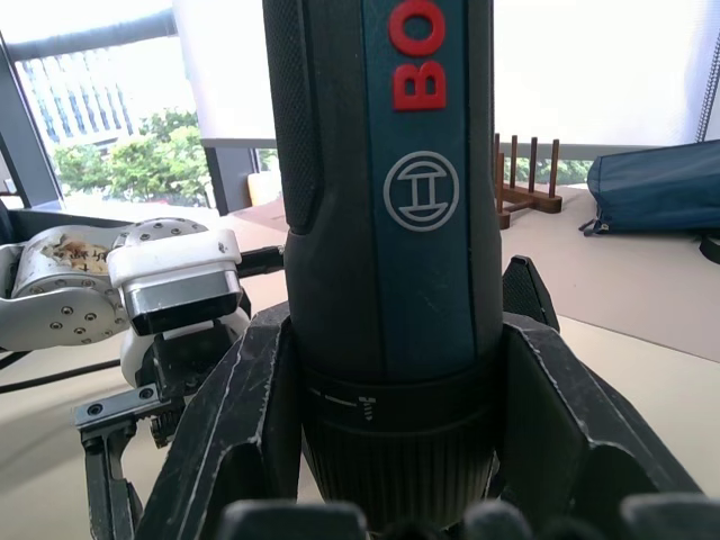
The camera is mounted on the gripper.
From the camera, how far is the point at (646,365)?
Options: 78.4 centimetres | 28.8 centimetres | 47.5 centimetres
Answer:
28.8 centimetres
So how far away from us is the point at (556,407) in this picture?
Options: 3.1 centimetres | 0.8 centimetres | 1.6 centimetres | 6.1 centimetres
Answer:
6.1 centimetres
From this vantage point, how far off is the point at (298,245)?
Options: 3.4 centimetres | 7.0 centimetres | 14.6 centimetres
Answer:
7.0 centimetres
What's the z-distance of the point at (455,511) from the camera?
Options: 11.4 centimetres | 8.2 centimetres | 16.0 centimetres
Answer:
8.2 centimetres
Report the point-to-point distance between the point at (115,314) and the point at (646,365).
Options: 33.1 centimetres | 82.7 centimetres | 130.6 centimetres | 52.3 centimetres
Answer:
33.1 centimetres
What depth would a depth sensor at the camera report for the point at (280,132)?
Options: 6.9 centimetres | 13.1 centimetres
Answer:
6.9 centimetres
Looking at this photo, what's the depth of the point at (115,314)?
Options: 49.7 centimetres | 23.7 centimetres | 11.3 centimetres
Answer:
23.7 centimetres
